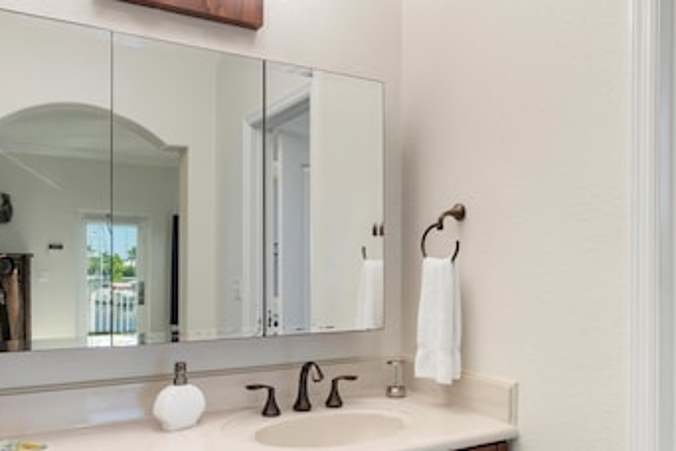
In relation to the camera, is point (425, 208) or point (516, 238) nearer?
point (516, 238)

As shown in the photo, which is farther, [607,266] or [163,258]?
[163,258]

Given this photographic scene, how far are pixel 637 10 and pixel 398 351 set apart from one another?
4.10 ft

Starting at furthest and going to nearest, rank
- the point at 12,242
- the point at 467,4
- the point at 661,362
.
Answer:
the point at 467,4 → the point at 12,242 → the point at 661,362

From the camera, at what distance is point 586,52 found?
1.42 m

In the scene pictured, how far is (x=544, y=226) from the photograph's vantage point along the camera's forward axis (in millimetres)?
1497

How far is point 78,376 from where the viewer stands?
1605 millimetres

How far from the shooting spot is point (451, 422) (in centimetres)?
157

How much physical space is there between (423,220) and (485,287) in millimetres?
392

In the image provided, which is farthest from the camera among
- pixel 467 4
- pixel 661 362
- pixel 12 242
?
pixel 467 4

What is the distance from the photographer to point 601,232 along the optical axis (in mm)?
1337

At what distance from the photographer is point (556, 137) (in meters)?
1.48

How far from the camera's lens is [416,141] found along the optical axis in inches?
80.9

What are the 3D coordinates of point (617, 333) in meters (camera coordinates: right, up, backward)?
(0.62, -0.24, -1.27)

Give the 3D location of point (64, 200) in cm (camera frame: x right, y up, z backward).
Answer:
(-68, 5, -158)

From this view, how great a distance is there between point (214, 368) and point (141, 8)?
1.02m

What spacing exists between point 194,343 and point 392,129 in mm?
970

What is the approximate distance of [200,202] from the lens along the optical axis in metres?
1.75

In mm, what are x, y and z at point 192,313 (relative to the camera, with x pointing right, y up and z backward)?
(-402, -252, -1702)

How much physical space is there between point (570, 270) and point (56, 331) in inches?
50.4

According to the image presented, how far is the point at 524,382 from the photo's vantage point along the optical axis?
1.51 m

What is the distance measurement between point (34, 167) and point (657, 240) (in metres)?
1.45
